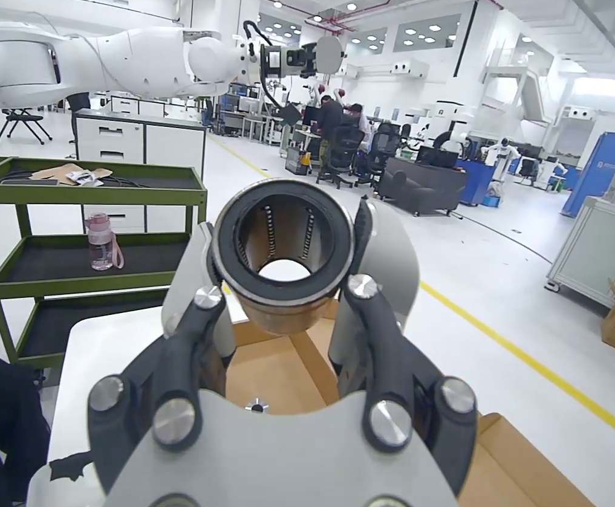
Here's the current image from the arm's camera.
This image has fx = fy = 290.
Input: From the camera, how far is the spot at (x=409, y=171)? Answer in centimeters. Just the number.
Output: 354.5
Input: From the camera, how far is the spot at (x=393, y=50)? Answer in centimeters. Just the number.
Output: 589.1
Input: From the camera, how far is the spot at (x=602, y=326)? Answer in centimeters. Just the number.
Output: 188.4
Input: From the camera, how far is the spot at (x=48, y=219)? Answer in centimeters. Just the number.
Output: 204.3
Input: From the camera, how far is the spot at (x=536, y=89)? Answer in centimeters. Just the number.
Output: 520.9
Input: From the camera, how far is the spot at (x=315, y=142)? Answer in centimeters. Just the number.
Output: 434.0
